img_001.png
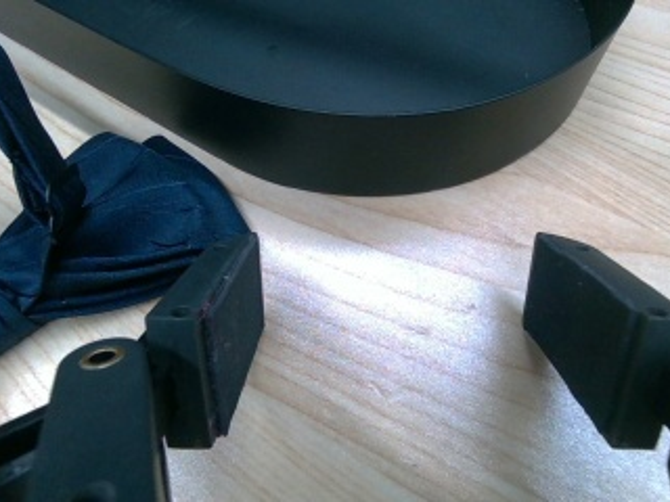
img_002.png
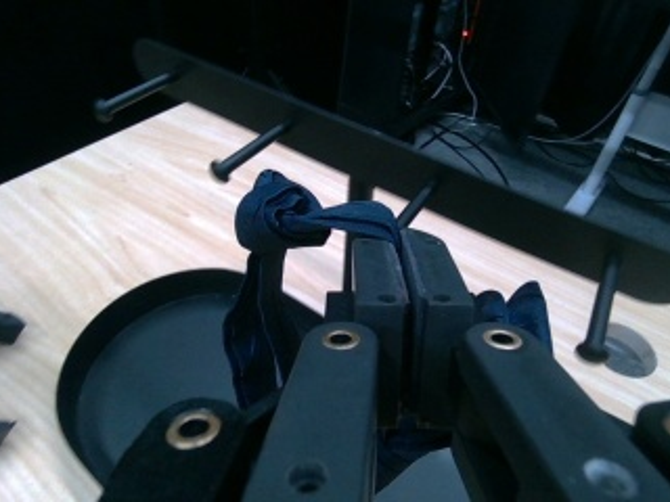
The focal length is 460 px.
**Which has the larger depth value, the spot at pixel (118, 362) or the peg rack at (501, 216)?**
spot at pixel (118, 362)

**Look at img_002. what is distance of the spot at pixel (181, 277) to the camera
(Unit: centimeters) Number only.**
34

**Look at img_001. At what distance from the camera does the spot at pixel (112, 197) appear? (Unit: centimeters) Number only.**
11

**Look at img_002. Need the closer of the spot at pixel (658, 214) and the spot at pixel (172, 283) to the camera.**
spot at pixel (172, 283)

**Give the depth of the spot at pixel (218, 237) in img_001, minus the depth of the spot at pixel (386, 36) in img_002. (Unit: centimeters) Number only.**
-125

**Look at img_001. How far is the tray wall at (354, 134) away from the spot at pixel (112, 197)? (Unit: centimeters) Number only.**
6

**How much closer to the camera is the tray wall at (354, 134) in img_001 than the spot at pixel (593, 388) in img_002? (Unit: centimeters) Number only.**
21

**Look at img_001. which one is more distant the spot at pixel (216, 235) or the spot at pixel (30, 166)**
spot at pixel (216, 235)

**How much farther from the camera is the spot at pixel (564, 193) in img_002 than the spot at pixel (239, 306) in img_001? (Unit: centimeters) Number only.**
146

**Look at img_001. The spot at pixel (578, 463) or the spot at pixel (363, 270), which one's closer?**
spot at pixel (578, 463)

